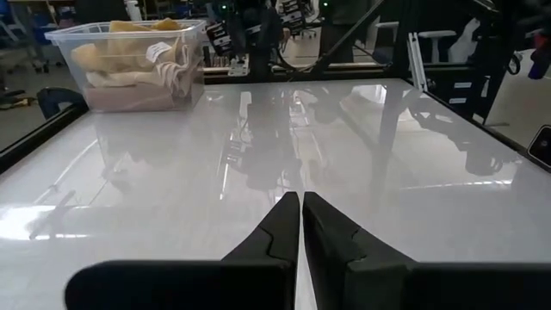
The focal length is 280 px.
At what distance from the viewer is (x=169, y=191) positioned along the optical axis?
34.5 centimetres

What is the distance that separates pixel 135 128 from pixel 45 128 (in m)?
0.149

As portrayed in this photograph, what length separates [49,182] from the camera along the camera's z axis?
14.44 inches

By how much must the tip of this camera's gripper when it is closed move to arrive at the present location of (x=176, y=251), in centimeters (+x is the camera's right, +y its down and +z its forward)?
(-10.7, 7.1, 15.6)

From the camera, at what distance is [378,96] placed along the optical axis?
613 mm

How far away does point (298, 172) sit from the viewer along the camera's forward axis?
0.373 meters

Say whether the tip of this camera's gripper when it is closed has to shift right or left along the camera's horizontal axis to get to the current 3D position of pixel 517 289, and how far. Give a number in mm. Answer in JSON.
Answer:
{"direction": "right", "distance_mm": 21}

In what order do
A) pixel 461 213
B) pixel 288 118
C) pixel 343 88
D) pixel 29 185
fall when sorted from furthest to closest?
pixel 343 88 → pixel 288 118 → pixel 29 185 → pixel 461 213

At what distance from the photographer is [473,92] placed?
74.6 cm

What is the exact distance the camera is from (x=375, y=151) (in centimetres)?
41.1

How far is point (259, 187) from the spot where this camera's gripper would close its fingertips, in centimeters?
24.0

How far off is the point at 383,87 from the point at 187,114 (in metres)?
0.454

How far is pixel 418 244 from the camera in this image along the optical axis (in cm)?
26.6

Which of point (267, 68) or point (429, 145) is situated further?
point (267, 68)

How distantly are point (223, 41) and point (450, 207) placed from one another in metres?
0.463

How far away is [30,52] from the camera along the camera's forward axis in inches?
163.94

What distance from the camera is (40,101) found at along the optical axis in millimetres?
572

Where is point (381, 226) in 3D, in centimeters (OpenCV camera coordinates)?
(10.7, 7.1, 28.5)

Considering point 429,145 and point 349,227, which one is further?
point 429,145

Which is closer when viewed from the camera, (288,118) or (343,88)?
(288,118)

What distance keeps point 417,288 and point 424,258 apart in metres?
0.255

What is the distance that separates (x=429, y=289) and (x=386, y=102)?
0.594m

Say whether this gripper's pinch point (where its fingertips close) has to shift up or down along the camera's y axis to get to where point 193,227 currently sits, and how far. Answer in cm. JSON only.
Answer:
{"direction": "down", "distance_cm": 5.4}

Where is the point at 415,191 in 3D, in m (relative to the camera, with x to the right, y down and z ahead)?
(0.164, 0.040, 0.331)

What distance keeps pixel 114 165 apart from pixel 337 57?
0.557 metres

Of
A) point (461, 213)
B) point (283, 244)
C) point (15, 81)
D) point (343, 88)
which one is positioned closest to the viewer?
point (283, 244)

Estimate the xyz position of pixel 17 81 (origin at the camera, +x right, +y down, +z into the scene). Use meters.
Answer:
(-3.542, -1.040, 3.766)
